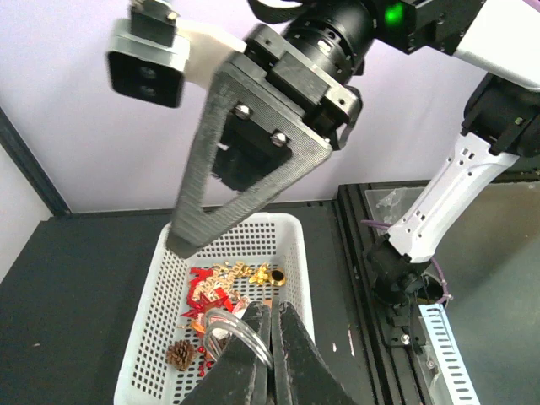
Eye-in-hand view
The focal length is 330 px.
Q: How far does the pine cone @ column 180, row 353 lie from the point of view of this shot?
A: About 52.8 centimeters from the camera.
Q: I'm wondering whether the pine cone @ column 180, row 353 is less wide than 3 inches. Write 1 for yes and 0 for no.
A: 1
